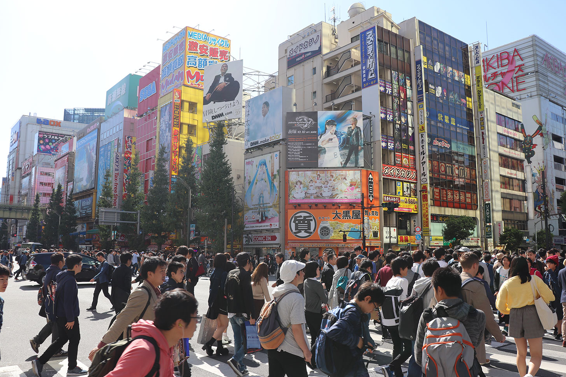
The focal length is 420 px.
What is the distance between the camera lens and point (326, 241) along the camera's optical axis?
39.6 metres

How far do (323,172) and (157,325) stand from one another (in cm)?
3914

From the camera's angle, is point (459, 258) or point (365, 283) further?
point (459, 258)

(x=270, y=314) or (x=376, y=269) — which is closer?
(x=270, y=314)

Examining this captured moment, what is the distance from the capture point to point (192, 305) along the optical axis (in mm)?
2526

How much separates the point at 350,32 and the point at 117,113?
151 feet

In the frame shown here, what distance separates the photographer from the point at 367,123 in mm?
43397

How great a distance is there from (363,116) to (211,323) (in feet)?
127

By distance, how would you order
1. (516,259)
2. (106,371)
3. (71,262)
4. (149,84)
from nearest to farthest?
(106,371) < (516,259) < (71,262) < (149,84)

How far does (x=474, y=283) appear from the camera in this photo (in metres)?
4.94

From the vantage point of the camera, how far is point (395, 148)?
145 ft

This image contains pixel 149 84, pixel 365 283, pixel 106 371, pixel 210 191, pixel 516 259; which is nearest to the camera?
pixel 106 371

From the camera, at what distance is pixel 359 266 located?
939cm

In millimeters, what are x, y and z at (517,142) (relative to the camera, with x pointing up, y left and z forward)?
(6782, -34658, 61654)

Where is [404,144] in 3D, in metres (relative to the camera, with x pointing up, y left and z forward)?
(4.80, -13.13, 45.12)

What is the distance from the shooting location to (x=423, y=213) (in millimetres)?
44549

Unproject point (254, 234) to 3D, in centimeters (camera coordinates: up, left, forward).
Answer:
(-494, 302, 4486)

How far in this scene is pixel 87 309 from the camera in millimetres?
12916

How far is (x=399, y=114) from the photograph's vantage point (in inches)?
1768

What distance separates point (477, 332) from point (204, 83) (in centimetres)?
5074

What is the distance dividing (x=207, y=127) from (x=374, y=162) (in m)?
22.0

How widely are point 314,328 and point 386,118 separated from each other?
39.4m

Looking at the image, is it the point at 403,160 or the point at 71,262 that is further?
the point at 403,160
